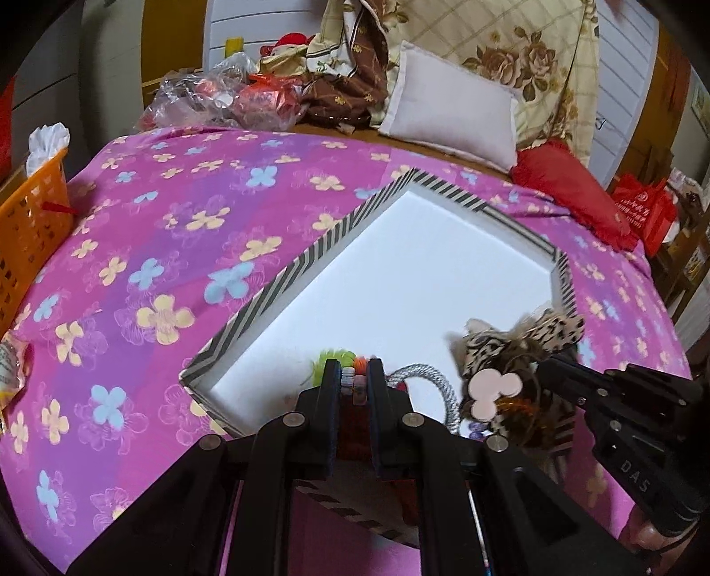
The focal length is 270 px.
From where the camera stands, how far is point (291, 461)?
6.4cm

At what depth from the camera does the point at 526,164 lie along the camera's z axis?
0.574 meters

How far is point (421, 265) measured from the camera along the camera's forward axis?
24.6cm

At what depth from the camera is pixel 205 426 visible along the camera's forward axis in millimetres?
135

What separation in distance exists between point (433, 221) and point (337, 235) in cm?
13.9

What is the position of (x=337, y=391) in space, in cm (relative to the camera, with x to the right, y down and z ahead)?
(-0.7, 3.5, 9.8)

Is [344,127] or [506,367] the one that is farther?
[344,127]

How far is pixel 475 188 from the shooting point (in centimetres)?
38.2

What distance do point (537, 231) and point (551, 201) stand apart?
8.56 inches

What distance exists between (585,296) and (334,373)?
0.372 m

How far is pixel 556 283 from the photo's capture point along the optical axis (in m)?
0.258

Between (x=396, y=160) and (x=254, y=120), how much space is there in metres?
0.364

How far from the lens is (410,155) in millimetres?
441

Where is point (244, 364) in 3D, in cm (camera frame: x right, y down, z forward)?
(-7.1, 4.3, 16.1)

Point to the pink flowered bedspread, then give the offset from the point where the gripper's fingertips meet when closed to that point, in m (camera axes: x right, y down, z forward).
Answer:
(178, 231), offset (-0.187, -0.105, 0.108)

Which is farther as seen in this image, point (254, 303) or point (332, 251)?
point (332, 251)

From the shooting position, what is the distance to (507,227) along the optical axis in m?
0.288

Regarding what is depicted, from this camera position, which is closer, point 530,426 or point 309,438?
point 309,438

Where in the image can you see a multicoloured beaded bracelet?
[354, 380]

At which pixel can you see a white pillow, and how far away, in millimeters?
(448, 115), 570 millimeters
